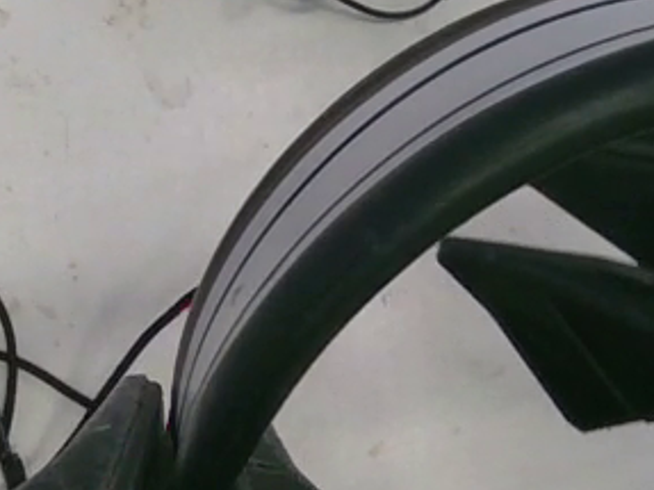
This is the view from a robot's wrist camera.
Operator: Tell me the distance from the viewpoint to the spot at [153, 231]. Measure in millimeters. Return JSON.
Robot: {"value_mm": 474}
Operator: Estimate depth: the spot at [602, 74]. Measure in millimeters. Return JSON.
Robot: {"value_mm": 92}
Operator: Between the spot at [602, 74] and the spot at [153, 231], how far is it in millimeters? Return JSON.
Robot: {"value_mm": 398}
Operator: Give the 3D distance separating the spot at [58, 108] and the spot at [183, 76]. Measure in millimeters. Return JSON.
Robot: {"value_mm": 66}
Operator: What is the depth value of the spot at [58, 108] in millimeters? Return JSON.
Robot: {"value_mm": 452}
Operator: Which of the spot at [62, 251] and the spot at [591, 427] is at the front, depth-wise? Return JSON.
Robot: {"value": "spot at [591, 427]"}
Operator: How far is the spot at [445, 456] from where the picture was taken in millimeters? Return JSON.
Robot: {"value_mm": 559}
